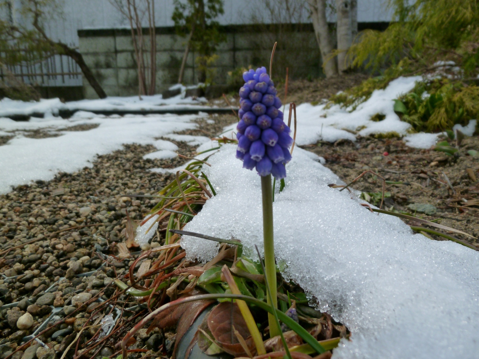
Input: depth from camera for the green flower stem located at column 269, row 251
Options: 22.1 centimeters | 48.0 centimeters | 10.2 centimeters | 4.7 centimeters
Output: 22.1 centimeters
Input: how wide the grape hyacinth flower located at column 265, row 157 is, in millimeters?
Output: 28 millimeters
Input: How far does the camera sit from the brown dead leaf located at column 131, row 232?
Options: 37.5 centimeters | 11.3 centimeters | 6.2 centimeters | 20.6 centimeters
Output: 37.5 centimeters
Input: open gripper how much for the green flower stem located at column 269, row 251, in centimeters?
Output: 0.5 centimeters
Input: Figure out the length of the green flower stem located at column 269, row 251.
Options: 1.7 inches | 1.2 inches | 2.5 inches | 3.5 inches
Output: 3.5 inches
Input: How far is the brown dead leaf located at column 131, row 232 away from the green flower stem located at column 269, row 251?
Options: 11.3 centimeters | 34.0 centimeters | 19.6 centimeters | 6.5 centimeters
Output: 19.6 centimeters
